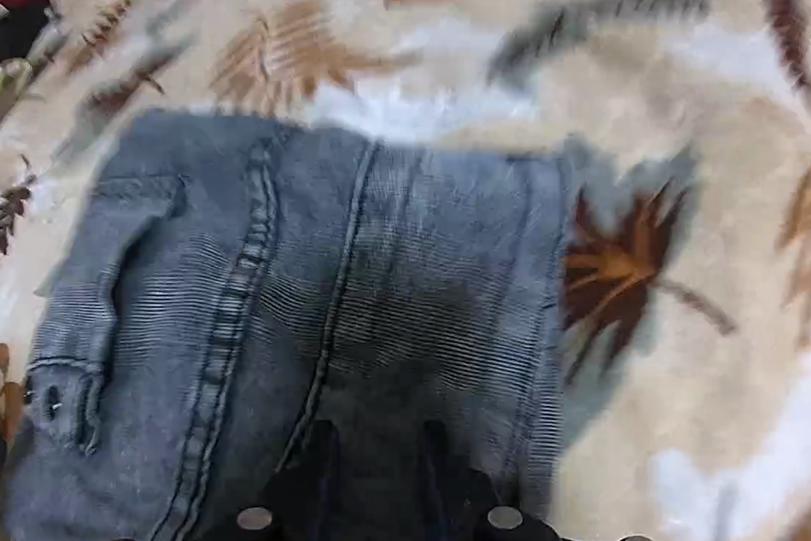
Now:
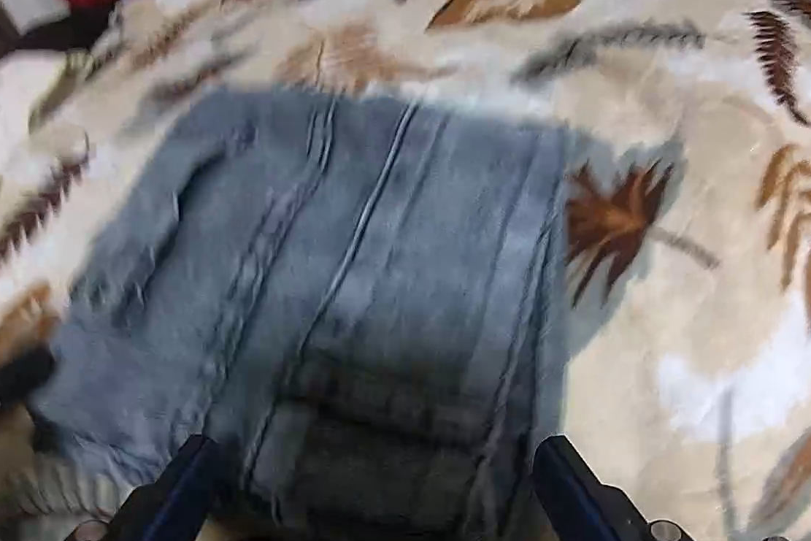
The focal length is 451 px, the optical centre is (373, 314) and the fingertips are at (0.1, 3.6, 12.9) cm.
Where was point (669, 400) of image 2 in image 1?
[666, 501]
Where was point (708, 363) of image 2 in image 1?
[714, 456]
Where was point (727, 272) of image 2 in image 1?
[743, 341]
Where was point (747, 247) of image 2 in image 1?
[767, 304]
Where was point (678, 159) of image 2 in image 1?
[691, 180]
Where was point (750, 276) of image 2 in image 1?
[766, 341]
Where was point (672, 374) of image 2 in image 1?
[675, 471]
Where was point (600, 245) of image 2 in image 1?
[600, 308]
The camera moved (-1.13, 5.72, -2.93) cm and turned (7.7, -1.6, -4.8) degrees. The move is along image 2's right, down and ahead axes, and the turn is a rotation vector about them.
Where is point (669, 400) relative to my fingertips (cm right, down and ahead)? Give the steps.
In image 1: (666, 501)
Lens distortion: too large to triangulate
Depth ~ 14.2 cm
Right of the camera ~ 11.2 cm
Down from the camera ~ 3.3 cm
Offset = (right, down, depth) - fingertips = (11.2, 3.3, 14.2) - (0.1, 3.6, 12.9) = (11.1, -0.3, 1.3) cm
Between the fingers? no
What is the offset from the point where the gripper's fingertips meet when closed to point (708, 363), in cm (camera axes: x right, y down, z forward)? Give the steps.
In image 1: (714, 456)
Lens distortion: too large to triangulate
Depth ~ 14.3 cm
Right of the camera ~ 13.4 cm
Down from the camera ~ 2.0 cm
Offset = (right, down, depth) - fingertips = (13.4, 2.0, 14.3) - (0.1, 3.6, 12.9) = (13.3, -1.6, 1.4) cm
Between the fingers? no
